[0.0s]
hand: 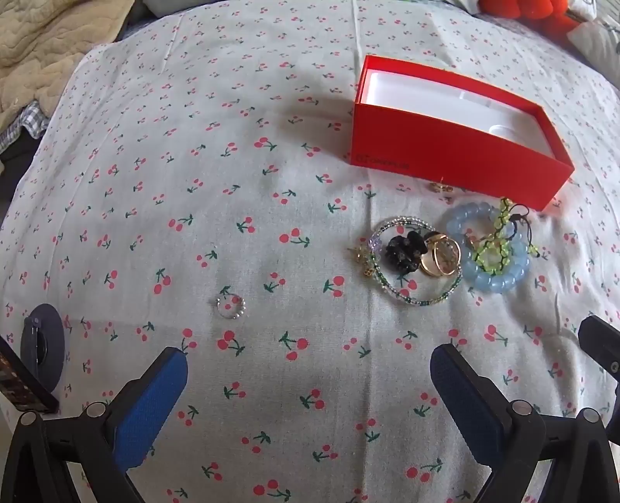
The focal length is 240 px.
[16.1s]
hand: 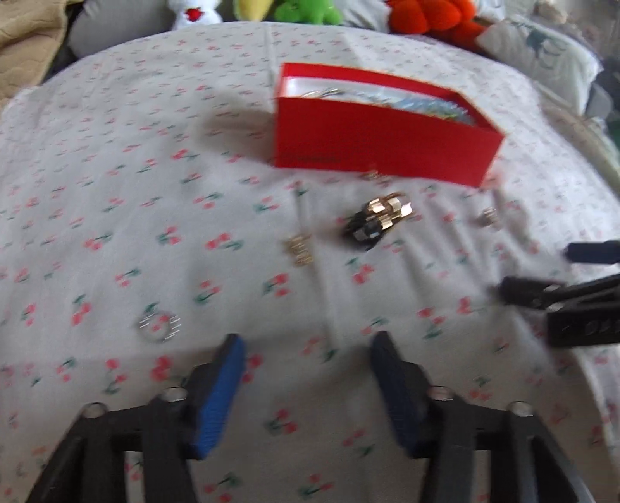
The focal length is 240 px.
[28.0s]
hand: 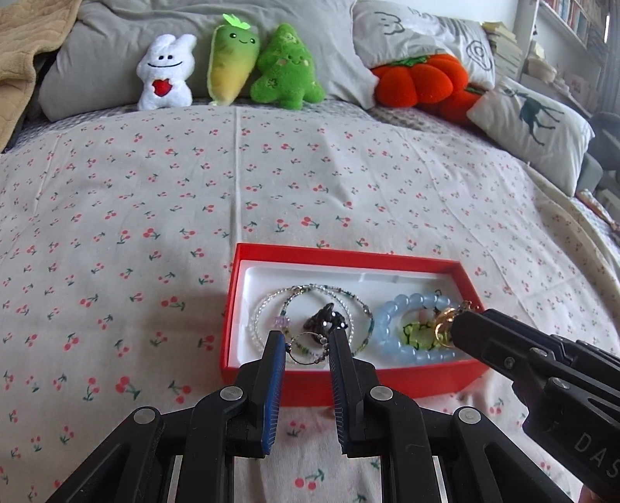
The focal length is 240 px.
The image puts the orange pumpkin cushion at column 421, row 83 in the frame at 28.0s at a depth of 26.0in.
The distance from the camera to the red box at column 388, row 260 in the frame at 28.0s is 8.4in.
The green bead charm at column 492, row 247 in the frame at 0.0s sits 6.9in from the camera.
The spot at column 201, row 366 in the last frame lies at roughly 6.9in from the camera.
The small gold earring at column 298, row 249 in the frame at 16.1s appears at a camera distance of 6.2in.
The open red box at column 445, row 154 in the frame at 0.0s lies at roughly 7.1in from the camera.
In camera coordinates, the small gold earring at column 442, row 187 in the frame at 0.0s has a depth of 7.9in.
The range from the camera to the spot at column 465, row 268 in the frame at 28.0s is 11.6in.
